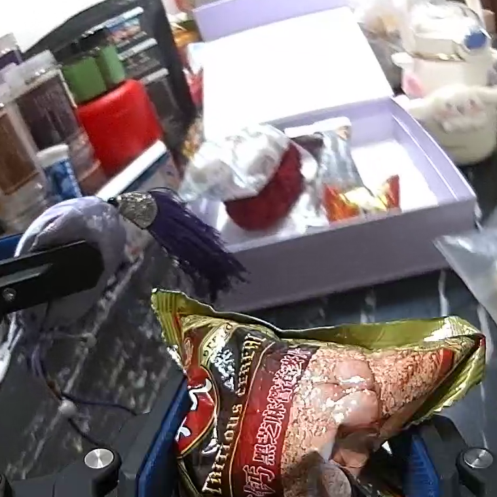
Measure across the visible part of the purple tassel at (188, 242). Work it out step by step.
Physical size ≈ 2.3 cm
Edges: (172, 257), (208, 225)
Size in pixels = √((208 - 172)² + (257 - 225)²) = 48 px
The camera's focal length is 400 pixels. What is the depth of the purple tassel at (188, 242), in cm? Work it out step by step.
Depth = focal length × physical size / size in pixels = 400 × 2.3 / 48 = 19.2 cm
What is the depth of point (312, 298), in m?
0.305
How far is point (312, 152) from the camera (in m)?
0.387
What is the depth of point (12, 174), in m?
0.329
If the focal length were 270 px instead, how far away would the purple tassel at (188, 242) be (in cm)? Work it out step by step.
Depth = focal length × physical size / size in pixels = 270 × 2.3 / 48 = 12.9 cm
